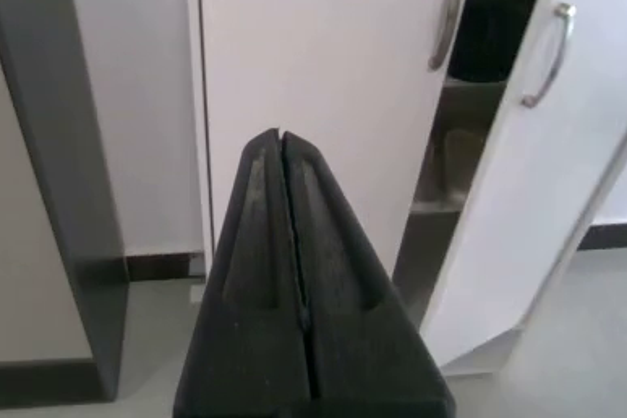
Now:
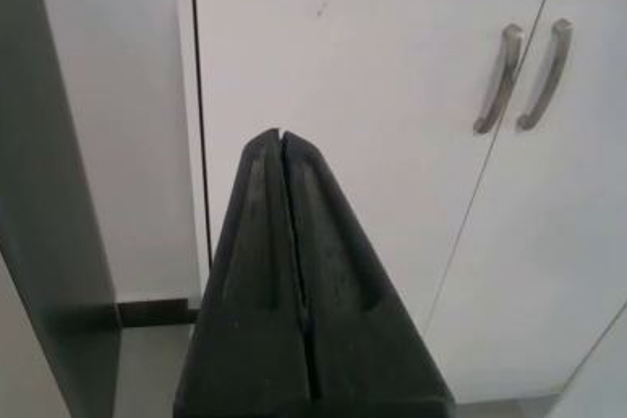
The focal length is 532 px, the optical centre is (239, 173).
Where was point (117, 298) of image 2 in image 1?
[126, 252]
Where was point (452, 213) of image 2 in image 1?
[415, 144]
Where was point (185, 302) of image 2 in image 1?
[187, 257]
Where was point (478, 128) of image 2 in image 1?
[432, 65]
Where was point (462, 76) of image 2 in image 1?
[415, 20]
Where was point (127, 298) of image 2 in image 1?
[134, 252]
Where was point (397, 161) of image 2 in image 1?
[365, 94]
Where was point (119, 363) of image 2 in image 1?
[127, 312]
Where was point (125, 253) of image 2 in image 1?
[134, 209]
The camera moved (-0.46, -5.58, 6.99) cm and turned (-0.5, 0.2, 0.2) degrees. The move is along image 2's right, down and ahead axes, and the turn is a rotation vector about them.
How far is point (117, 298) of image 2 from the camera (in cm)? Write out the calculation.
Match in image 1: (126, 252)
Lens distortion: small
Without the rotation = (126, 252) rotated by (0.5, -0.2, -0.2) degrees = (124, 248)
Disparity in y = 248 - 298 = -50 px
Pixels from centre = 248 - 173 = 75 px
Depth = (focal length * move down - pixels from centre * move ahead) / disparity = (532 * (-5.58) - 75 * 6.99) / (-50) = (-2968.56 - 524.25) / (-50) = -3492.81 / (-50) = 69.9 cm
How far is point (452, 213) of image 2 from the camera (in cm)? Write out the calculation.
Match in image 1: (415, 144)
Lens distortion: small
Without the rotation = (415, 144) rotated by (0.5, -0.2, -0.2) degrees = (413, 139)
Disparity in y = 139 - 213 = -74 px
Pixels from centre = 139 - 173 = -34 px
Depth = (focal length * move down - pixels from centre * move ahead) / disparity = (532 * (-5.58) - (-34) * 6.99) / (-74) = (-2968.56 - (-237.66)) / (-74) = -2730.9 / (-74) = 36.9 cm
